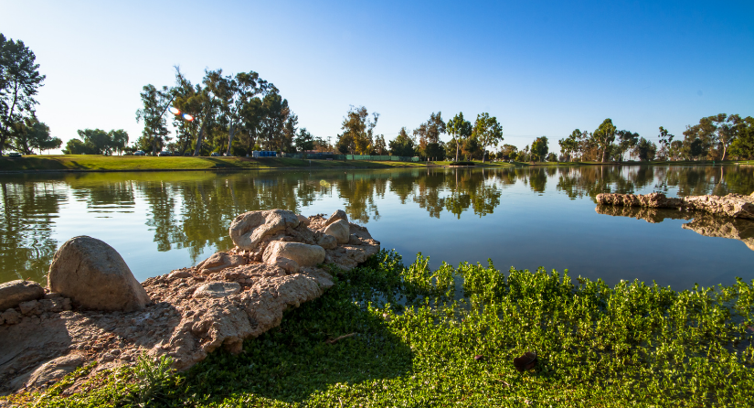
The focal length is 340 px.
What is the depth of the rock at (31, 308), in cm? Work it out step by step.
Endpoints: (19, 309), (42, 309)
Real size ≈ 31.1 cm
Size in the image = 42 − 19 = 23 px
Depth = focal length × real size / size in the image = 340 × 31.1 / 23 = 459.7 cm
